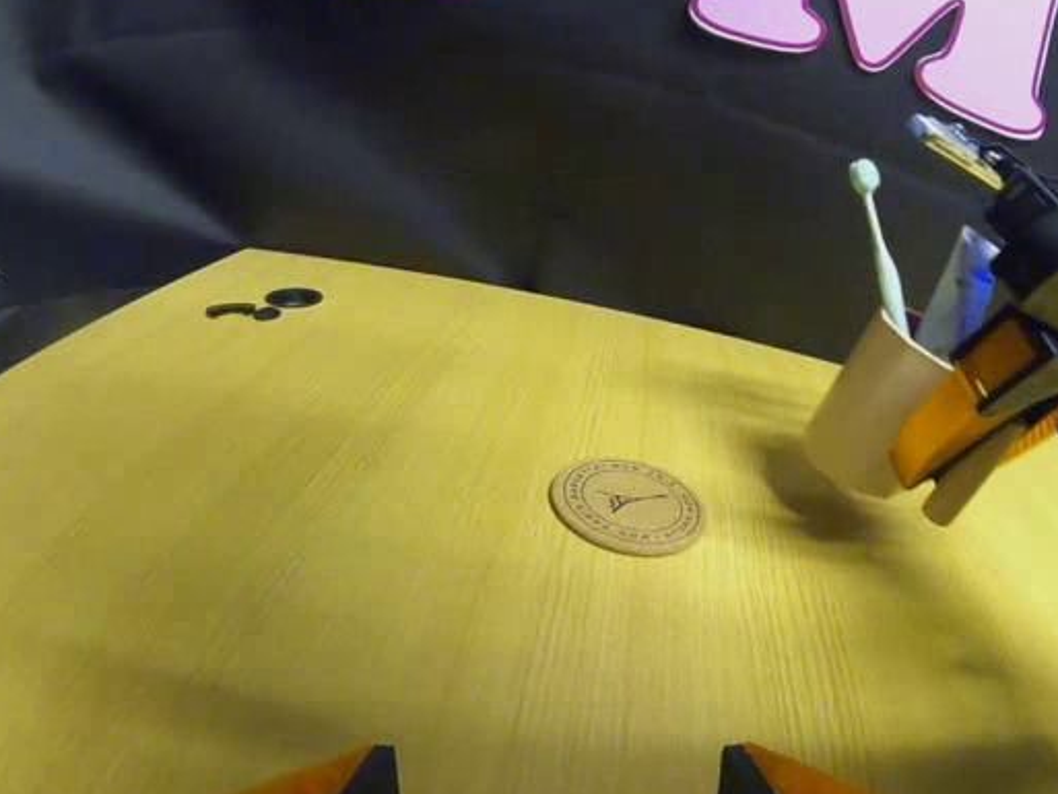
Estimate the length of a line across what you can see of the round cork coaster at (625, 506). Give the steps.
Real size ≈ 9.1 cm
Edges: (552, 485), (703, 528)
Apparent size = √((703 − 552)² + (528 − 485)²) = 157 px
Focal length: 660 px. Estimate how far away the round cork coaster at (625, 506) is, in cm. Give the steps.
Distance from the camera = focal length × real size ÷ apparent size = 660 × 9.1 ÷ 157 = 38.3 cm
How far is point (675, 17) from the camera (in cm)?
42.1
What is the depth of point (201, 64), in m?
0.441
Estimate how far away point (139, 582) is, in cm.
24.6
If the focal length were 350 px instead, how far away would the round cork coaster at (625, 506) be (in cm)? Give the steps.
Distance from the camera = focal length × real size ÷ apparent size = 350 × 9.1 ÷ 157 = 20.3 cm
